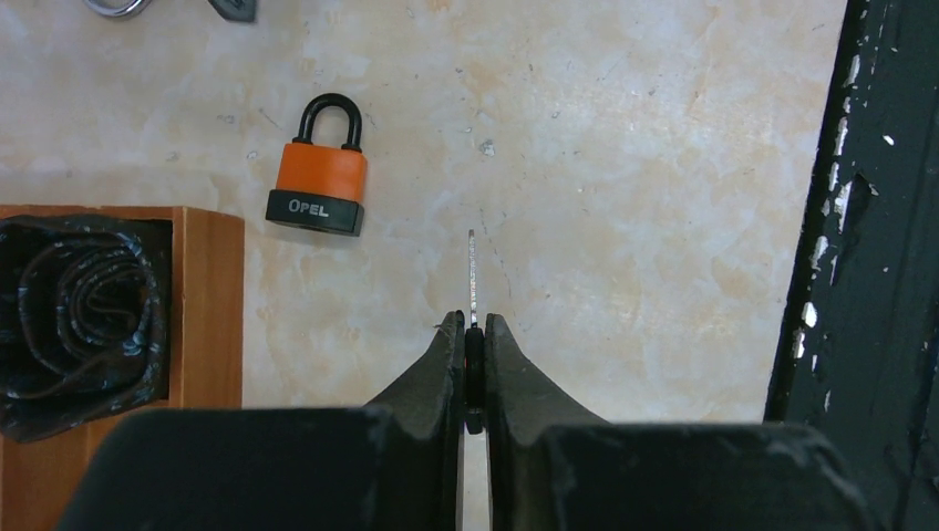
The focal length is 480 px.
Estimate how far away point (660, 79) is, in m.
0.247
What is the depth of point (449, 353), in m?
0.108
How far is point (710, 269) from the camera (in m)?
0.244
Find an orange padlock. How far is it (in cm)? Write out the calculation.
Location: (315, 199)
Opposite edges: (282, 155), (366, 169)
Span in the image = √((366 - 282)² + (169 - 155)²) = 85 px
Actual span ≈ 4.3 cm
Depth = focal length × actual span / span in the image = 480 × 4.3 / 85 = 24.3 cm
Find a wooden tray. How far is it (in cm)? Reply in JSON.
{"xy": [43, 465], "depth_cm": 23.9}
